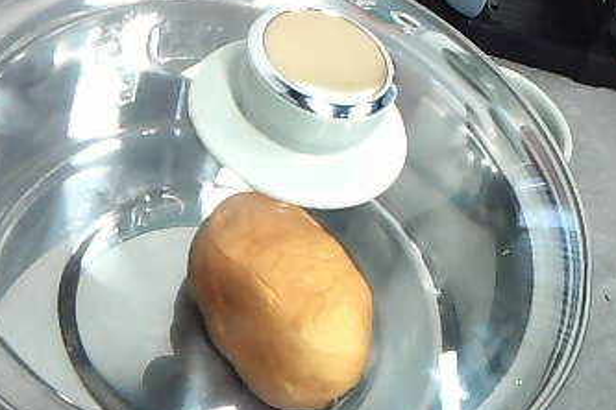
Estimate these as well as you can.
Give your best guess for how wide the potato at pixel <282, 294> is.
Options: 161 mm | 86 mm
86 mm
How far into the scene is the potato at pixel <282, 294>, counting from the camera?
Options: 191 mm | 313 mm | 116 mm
313 mm
